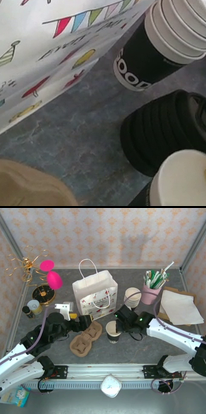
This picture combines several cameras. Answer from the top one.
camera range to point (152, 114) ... 38.3 centimeters.
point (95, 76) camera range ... 44.5 centimeters.
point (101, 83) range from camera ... 44.5 centimeters.
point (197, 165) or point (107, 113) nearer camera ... Point (197, 165).
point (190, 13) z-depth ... 33.9 centimeters.
